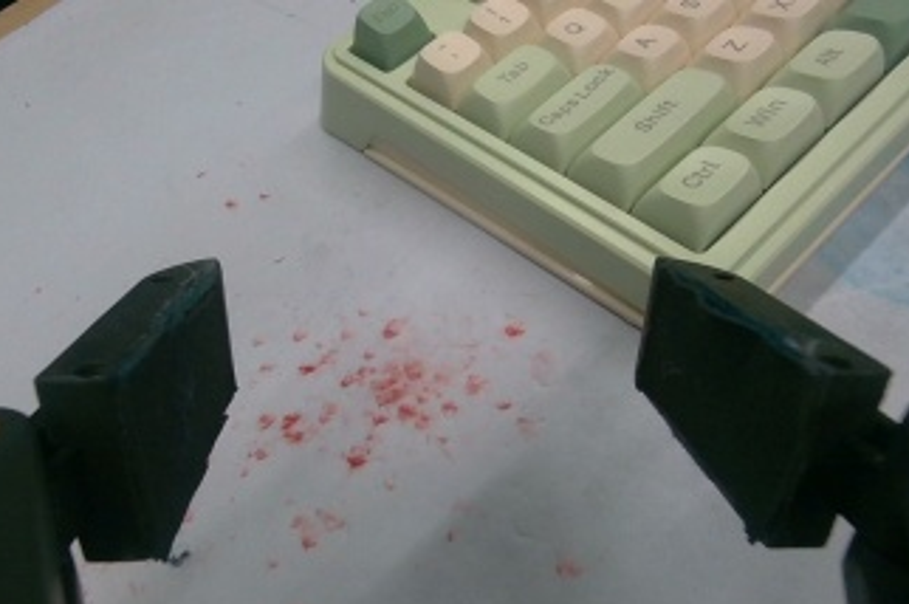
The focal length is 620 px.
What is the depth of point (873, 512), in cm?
6.9
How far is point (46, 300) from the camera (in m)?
0.203
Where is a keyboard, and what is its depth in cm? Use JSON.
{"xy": [639, 131], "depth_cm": 14.0}
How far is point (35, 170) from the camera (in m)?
0.248
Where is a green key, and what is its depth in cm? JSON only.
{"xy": [393, 35], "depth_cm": 17.4}
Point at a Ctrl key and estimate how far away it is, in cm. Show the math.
Position in the image: (709, 190)
Edges: (665, 232), (741, 156)
Size in pixels = √((741 - 665)² + (232 - 156)²) = 107 px
Physical size ≈ 2.3 cm
Distance from the camera = focal length · physical size / size in pixels = 620 · 2.3 / 107 = 13.3 cm
